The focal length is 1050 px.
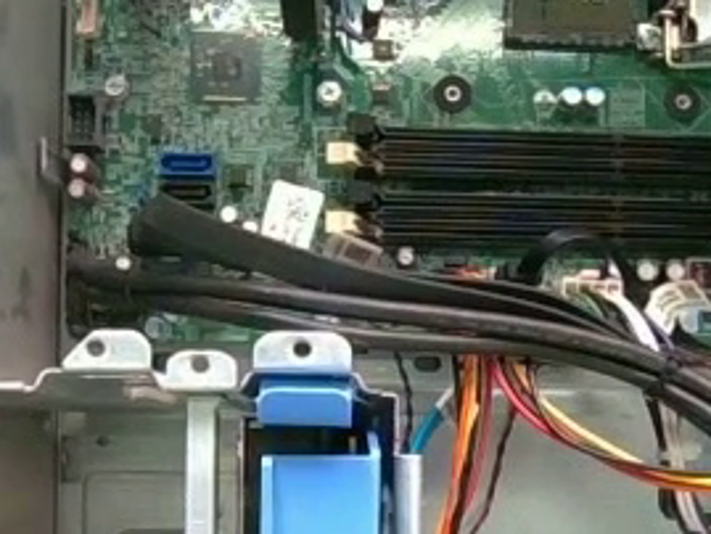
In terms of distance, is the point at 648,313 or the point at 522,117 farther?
the point at 522,117

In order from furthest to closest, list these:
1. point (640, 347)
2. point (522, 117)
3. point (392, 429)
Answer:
point (522, 117), point (640, 347), point (392, 429)

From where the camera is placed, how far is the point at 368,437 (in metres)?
0.190

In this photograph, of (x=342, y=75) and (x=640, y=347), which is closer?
(x=640, y=347)

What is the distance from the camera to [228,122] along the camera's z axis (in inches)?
13.26

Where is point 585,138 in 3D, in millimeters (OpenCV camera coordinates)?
(72, -40, 334)

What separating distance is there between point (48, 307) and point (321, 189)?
0.090 meters

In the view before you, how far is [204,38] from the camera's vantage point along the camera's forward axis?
0.341 meters

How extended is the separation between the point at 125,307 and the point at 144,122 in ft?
0.227

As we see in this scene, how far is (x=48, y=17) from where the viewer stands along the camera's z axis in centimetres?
32.4

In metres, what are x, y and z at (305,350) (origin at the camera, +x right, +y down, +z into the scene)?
(-0.009, 0.015, 0.188)

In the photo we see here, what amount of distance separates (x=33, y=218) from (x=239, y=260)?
7.8cm

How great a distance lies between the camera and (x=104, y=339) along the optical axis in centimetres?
18.5

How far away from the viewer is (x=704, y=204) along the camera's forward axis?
0.332 metres

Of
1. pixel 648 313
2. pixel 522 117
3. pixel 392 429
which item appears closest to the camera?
pixel 392 429

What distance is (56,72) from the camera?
1.085 feet

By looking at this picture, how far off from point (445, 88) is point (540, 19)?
38 millimetres

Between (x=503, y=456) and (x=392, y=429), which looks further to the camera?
(x=503, y=456)

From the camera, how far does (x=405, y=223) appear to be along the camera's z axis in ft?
1.071

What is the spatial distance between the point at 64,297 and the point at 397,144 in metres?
0.112

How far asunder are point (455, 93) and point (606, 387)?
0.350 ft

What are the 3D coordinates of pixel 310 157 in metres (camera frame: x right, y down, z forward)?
(-0.014, -0.033, 0.336)

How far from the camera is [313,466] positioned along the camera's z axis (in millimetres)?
184
